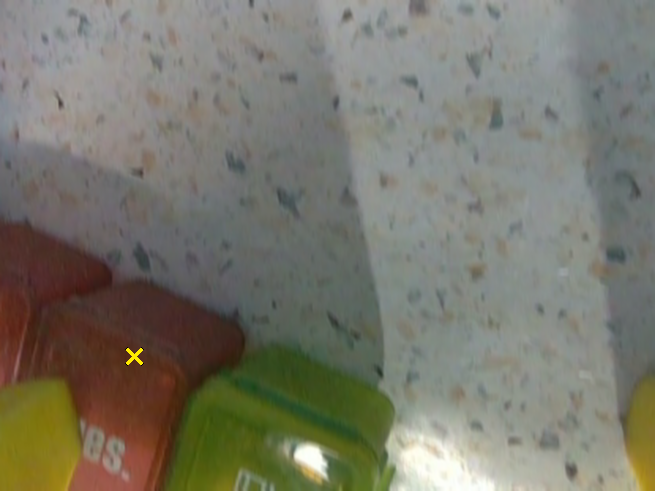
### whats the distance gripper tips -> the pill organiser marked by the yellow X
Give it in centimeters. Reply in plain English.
Distance from the fingertips to the pill organiser marked by the yellow X: 3.3 cm.

